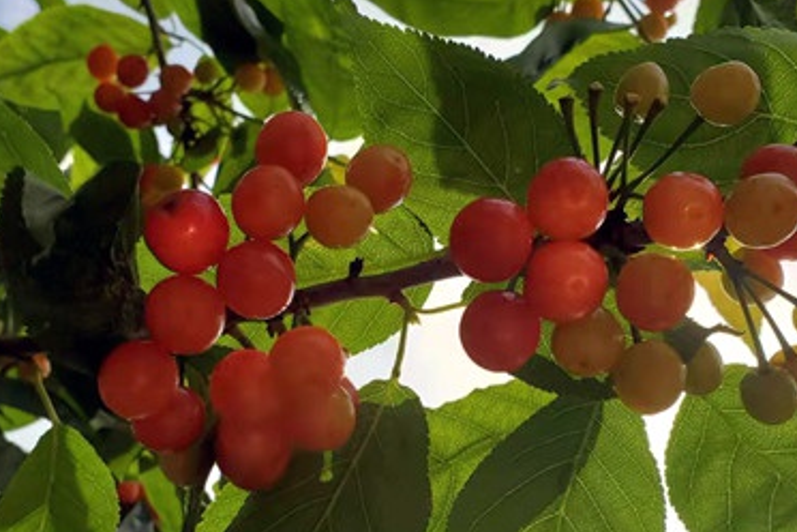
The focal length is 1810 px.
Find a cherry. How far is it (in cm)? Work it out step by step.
Pixel: (491, 239)
Edges: (465, 273), (517, 204)
Apparent span = √((517 - 465)² + (273 - 204)²) = 86 px
True span ≈ 1.1 cm
Depth = focal length × true span / apparent span = 1810 × 1.1 / 86 = 23.2 cm
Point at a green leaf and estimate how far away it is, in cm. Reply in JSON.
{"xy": [763, 477], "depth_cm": 25.6}
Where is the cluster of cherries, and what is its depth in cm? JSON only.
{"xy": [712, 230], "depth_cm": 22.5}
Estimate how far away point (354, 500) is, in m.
0.25
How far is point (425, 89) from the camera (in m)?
0.24
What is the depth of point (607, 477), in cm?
26.1
